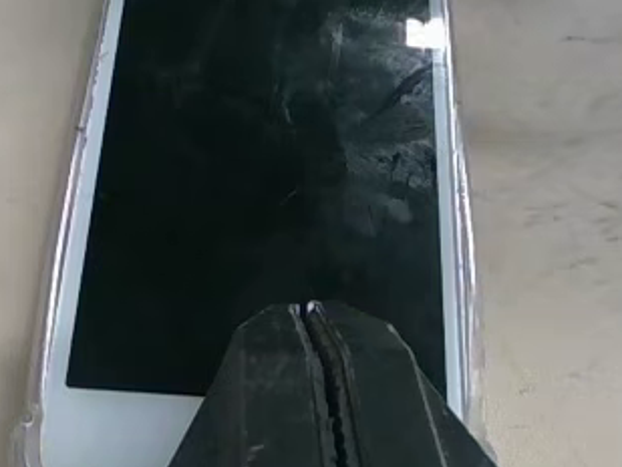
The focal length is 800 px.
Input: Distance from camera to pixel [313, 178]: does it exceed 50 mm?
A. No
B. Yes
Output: B
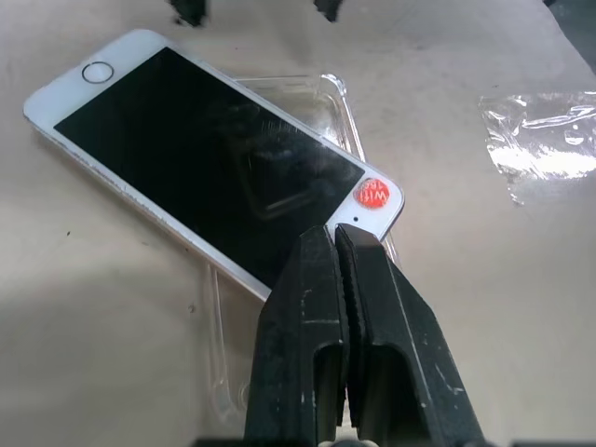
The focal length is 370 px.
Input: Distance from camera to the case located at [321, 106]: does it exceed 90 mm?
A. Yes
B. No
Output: A
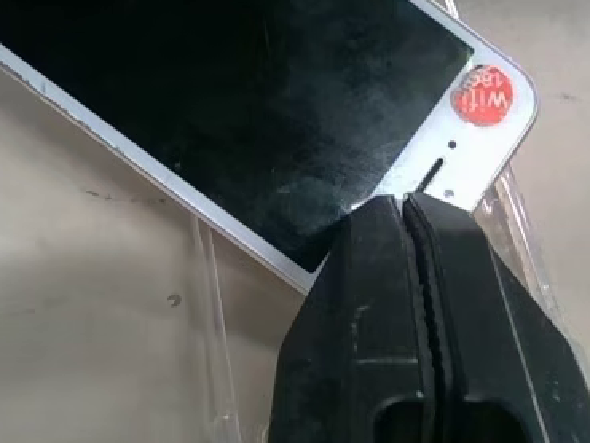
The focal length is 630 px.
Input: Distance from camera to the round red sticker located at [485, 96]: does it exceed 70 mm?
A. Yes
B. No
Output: A
